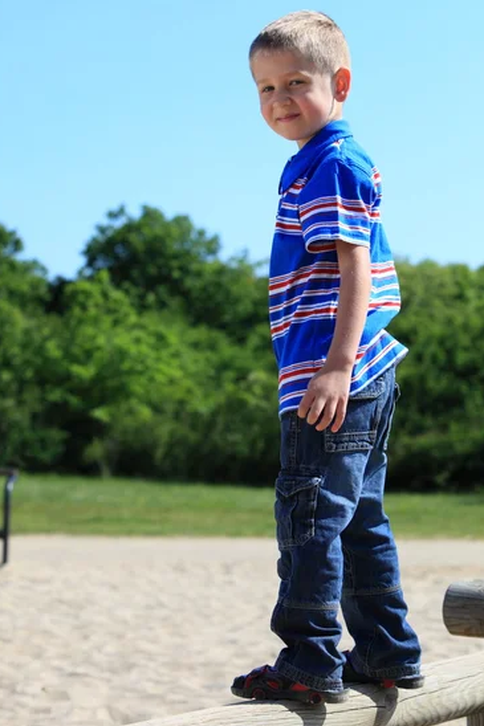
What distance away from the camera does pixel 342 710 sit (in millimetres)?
2873

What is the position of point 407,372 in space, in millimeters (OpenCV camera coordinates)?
(3484, 209, 24020)

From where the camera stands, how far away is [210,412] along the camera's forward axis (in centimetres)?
2540

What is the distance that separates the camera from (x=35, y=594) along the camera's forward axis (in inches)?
356

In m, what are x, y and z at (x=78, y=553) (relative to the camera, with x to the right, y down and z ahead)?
(-1.72, 2.00, 12.05)

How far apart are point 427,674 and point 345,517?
68 centimetres

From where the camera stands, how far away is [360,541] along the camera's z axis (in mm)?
3022

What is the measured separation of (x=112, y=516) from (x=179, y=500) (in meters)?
2.81

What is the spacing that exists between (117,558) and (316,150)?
9.19 meters

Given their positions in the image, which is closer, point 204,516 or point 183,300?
point 204,516

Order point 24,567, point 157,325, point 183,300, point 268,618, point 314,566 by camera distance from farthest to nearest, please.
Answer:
point 183,300 > point 157,325 > point 24,567 > point 268,618 > point 314,566

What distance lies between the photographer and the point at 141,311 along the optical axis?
149ft

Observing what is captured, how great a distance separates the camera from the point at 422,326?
2627 cm

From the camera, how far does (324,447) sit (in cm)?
278

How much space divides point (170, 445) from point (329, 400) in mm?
22558

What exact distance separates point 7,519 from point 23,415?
59.2 feet

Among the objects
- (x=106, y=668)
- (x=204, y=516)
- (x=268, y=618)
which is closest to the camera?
(x=106, y=668)

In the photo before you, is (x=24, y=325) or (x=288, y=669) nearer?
(x=288, y=669)

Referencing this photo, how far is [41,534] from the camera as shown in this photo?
1411 centimetres

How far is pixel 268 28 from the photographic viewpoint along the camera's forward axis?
2895 mm

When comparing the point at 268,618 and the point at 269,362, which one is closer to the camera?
the point at 268,618

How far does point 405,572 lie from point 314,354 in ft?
26.8

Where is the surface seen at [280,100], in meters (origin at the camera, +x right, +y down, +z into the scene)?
(0.10, -0.67, 2.90)
